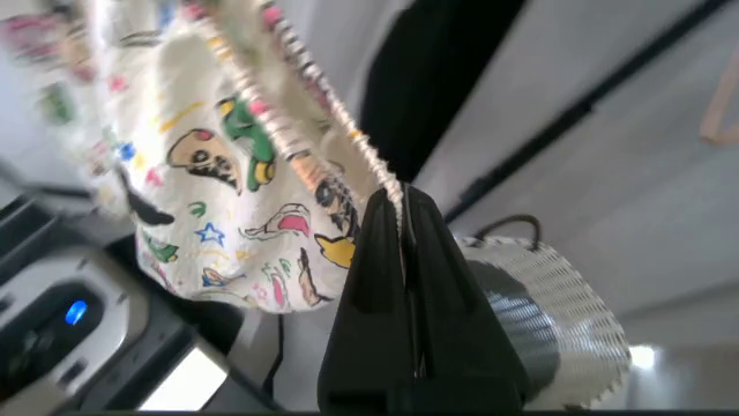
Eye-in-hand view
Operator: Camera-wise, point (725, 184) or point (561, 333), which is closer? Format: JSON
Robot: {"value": "point (725, 184)"}
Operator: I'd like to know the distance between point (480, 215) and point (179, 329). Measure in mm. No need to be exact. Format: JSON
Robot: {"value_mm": 541}
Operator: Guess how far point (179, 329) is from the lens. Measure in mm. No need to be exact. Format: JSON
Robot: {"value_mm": 430}
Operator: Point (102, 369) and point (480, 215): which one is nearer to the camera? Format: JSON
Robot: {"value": "point (102, 369)"}
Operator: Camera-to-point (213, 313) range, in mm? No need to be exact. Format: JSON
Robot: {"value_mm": 671}
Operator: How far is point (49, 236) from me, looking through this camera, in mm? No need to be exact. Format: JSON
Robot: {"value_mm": 421}
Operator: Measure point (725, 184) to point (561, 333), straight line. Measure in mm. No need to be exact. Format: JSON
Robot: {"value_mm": 418}
